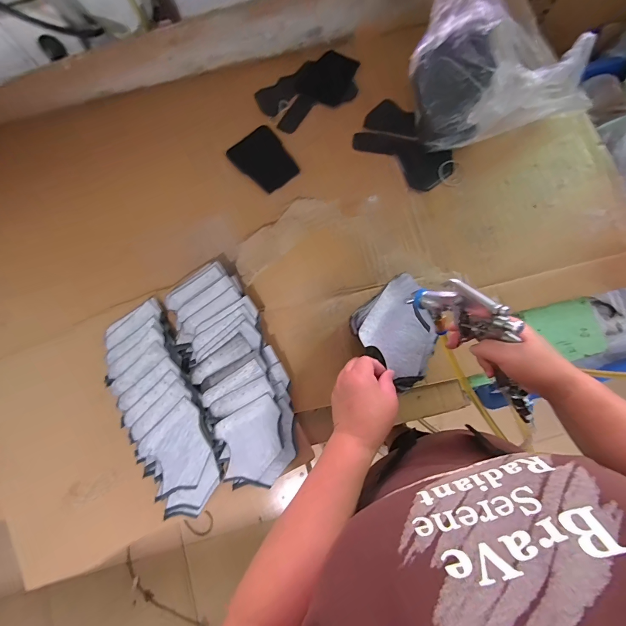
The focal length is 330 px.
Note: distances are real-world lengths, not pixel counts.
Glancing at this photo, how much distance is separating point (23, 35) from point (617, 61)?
1324 mm

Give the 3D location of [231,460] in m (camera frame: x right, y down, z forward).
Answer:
(-0.127, 0.229, 0.521)

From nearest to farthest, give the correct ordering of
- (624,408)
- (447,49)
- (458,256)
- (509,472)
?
(509,472) < (624,408) < (447,49) < (458,256)

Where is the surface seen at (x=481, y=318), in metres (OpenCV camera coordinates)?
(0.190, 0.006, 0.378)

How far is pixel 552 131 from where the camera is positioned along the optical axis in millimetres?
633

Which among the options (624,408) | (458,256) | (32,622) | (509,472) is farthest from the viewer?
(32,622)

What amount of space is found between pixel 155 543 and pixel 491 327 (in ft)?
4.566

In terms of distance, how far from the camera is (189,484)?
0.525 meters

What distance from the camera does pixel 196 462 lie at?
52.8 centimetres

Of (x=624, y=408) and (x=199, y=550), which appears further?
(x=199, y=550)

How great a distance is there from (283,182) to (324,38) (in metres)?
0.306

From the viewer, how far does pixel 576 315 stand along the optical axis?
1.872 ft

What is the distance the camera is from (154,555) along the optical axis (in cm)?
120.4

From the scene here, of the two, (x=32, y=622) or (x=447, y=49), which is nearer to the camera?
(x=447, y=49)

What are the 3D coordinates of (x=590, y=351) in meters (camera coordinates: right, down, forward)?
(0.466, 0.065, 0.562)

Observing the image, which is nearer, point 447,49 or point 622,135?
point 447,49

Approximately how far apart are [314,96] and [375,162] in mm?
193

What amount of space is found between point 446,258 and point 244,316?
363 millimetres

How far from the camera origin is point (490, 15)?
468 millimetres

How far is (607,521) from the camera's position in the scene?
0.201 m

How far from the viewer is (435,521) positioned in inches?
9.08

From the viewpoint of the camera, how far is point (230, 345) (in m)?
0.536

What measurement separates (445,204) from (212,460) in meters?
0.591
